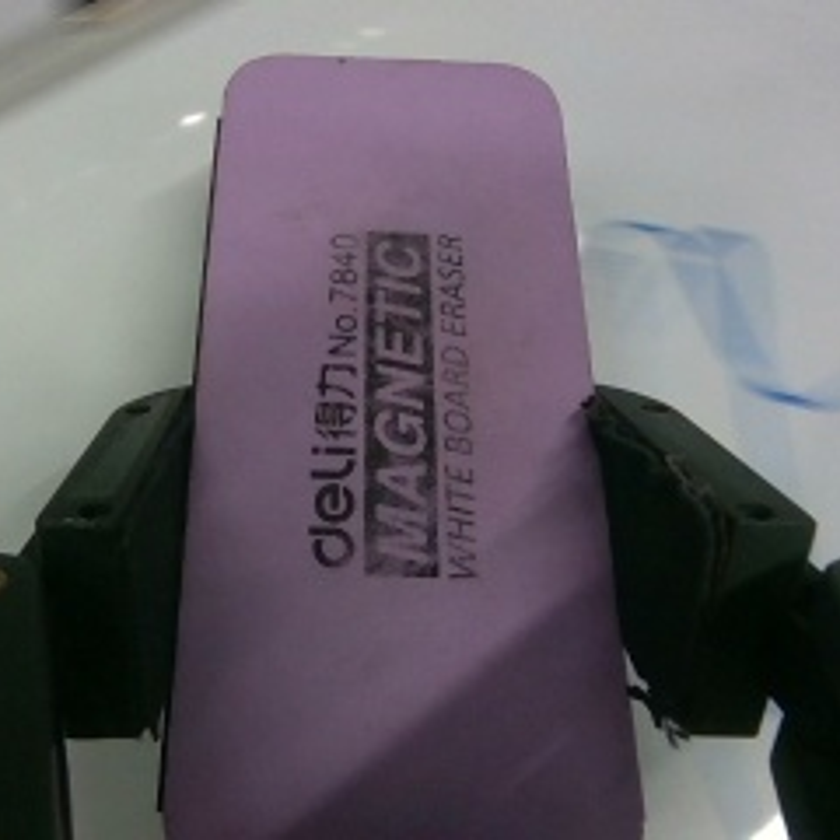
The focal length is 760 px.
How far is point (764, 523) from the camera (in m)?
0.06
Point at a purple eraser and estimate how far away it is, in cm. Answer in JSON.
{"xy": [400, 708], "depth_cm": 7.5}
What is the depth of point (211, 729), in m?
0.07
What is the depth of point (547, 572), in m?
0.08
